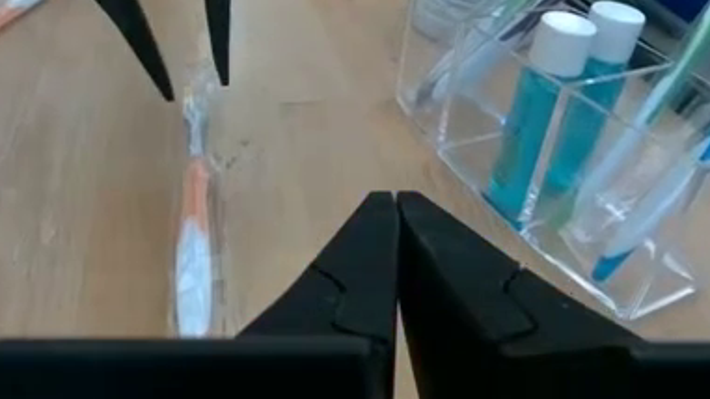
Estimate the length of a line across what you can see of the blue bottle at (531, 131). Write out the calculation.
Real span ≈ 9.7 cm
Opposite edges: (503, 218), (571, 14)
Span in the image = √((571 − 503)² + (218 − 14)²) = 215 px
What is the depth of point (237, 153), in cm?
31.6
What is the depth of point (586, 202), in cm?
25.4
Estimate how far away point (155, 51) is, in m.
0.288
